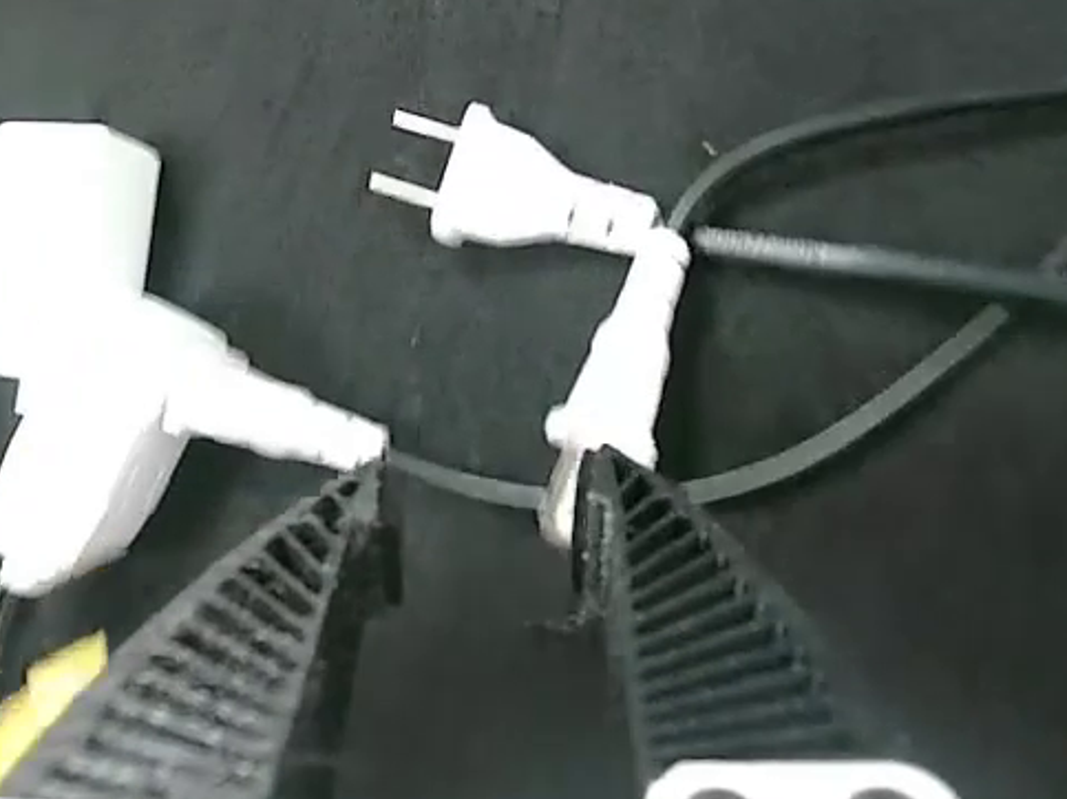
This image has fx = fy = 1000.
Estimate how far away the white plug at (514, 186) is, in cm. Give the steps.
Actual size ≈ 2.1 cm
Endpoints: (483, 243), (538, 144)
Size in pixels = √((538 - 483)² + (243 - 144)²) = 113 px
Depth = focal length · actual size / size in pixels = 1000 · 2.1 / 113 = 18.6 cm
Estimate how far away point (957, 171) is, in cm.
16.4
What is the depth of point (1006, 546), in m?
0.155
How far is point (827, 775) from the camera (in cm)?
7.9
